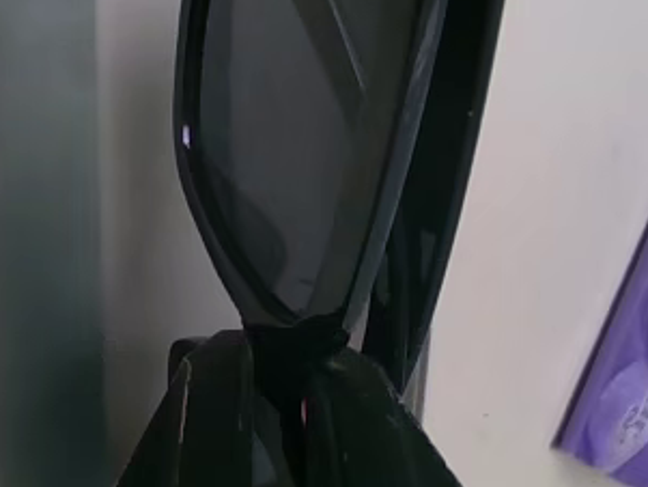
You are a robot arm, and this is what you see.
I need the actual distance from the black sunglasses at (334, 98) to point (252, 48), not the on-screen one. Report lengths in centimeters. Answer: The straight-line distance between the black sunglasses at (334, 98) and point (252, 48) is 2.0 cm.
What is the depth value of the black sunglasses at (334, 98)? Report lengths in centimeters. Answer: The camera is separated from the black sunglasses at (334, 98) by 10.7 cm.
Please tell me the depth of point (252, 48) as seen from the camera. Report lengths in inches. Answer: The camera is separated from point (252, 48) by 4.7 in.
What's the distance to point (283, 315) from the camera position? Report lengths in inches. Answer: The camera sees point (283, 315) at a depth of 4.7 in.
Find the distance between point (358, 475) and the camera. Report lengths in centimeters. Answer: Point (358, 475) is at a depth of 9.0 cm.
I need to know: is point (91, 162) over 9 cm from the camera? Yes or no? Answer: yes
